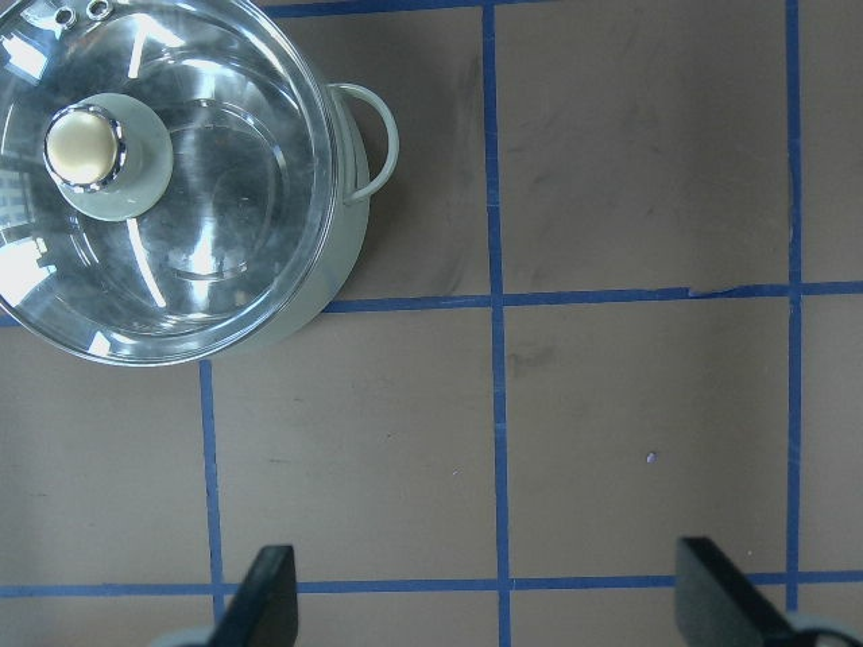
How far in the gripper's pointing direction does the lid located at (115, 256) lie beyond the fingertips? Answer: 0.263 metres
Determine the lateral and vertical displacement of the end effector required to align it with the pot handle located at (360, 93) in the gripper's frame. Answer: 0.058 metres left; 0.177 metres up
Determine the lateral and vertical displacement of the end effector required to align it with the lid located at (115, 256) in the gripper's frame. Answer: 0.225 metres left; 0.079 metres up
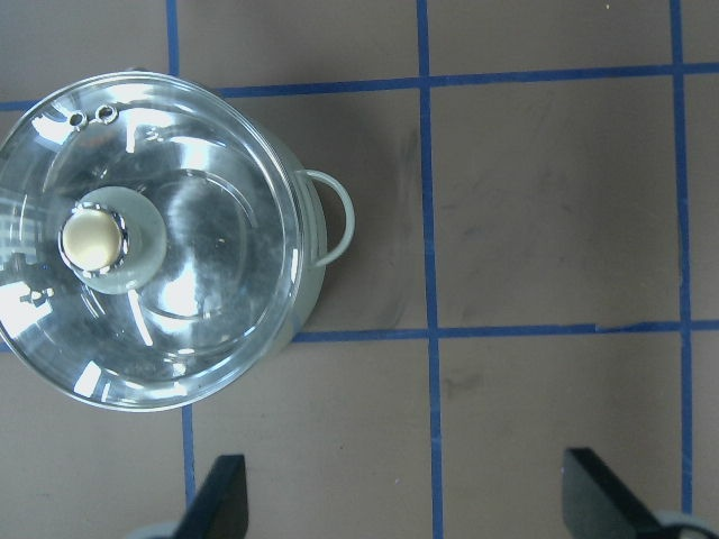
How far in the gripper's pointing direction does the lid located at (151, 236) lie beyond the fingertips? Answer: 0.182 metres
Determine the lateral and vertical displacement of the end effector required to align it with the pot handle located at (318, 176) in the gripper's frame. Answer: 0.044 metres left; 0.105 metres up
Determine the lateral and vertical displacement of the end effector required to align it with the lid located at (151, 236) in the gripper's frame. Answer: 0.149 metres left; 0.063 metres up
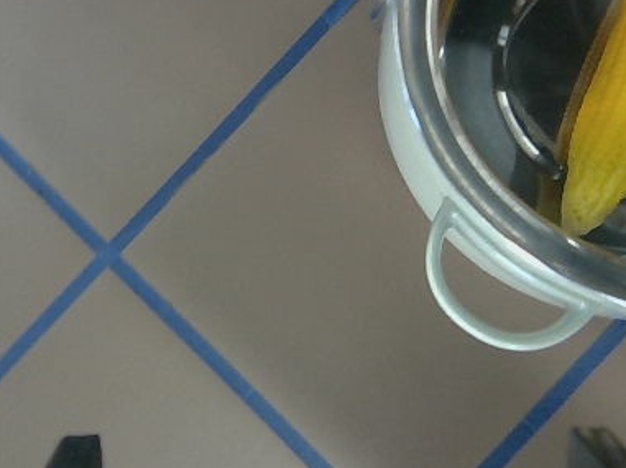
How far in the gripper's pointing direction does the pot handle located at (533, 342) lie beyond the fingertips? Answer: 0.149 metres
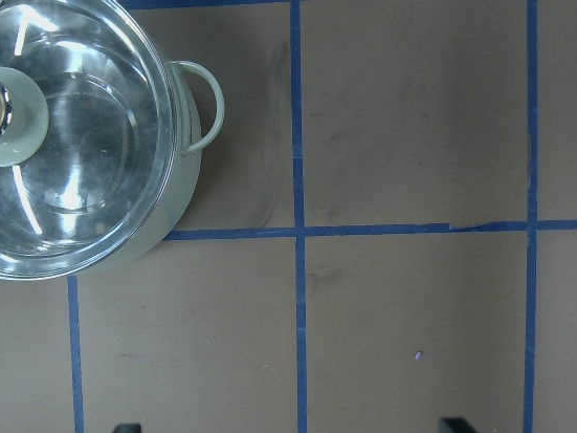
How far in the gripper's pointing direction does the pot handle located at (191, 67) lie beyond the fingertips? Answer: 0.233 metres
